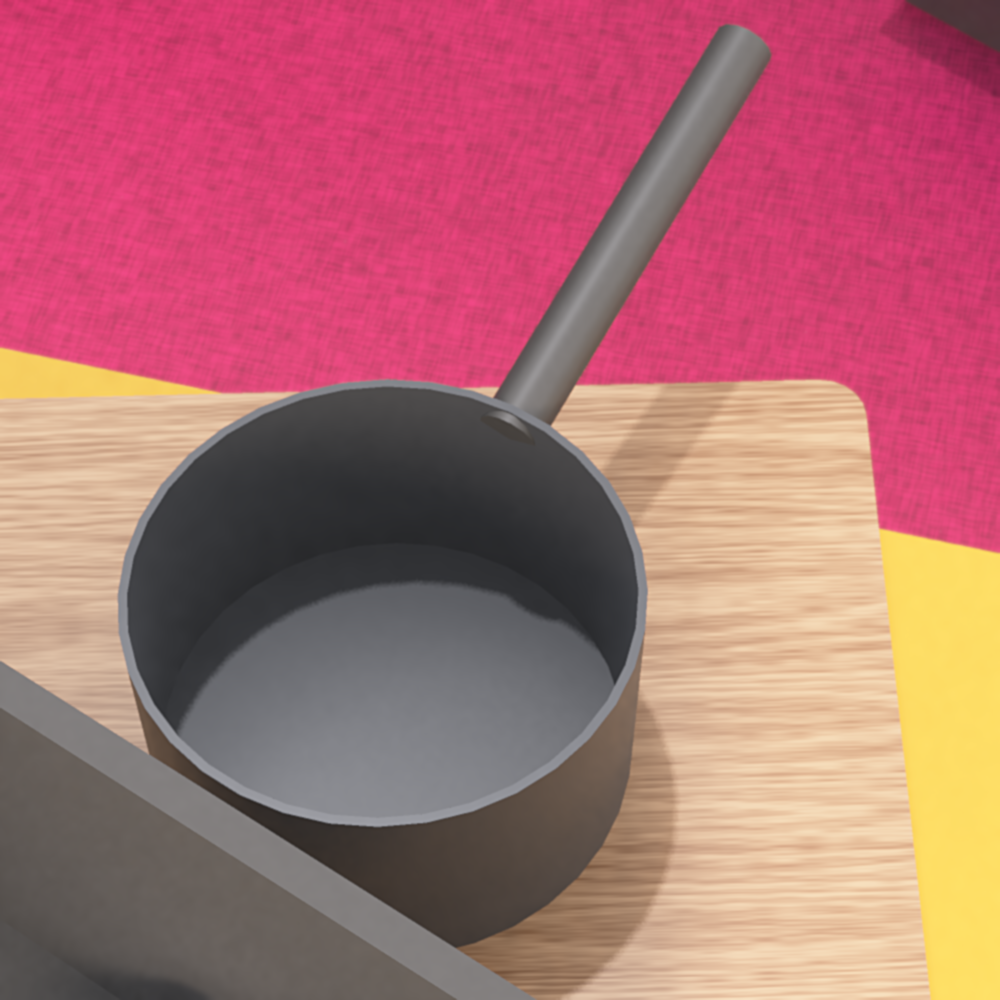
Taking the spot at (118, 898) as the closer one, how much farther is the pot at (423, 596) (metres)? Use a full sentence.
In this image, the pot at (423, 596) is behind the spot at (118, 898) by roughly 0.16 m.
Figure out whether the spot at (99, 260) or the spot at (525, 834) is nearer the camera. Use a full sentence.
Measured from the camera, the closer of the spot at (525, 834) and the spot at (99, 260) is the spot at (525, 834).
The spot at (319, 882) vs the spot at (584, 218): is the first one farther from the camera?
nope
How much distance lies between the pot at (423, 596) and the spot at (584, 218), point to point (metres)? Use a full sentence.
Measured point to point, the pot at (423, 596) and the spot at (584, 218) are 1.21 m apart.
What's the spatial distance between the spot at (99, 260) and the spot at (118, 898) (metres)? Use a full sentence.
In the real scene, the spot at (99, 260) and the spot at (118, 898) are separated by 1.37 m, point to point.
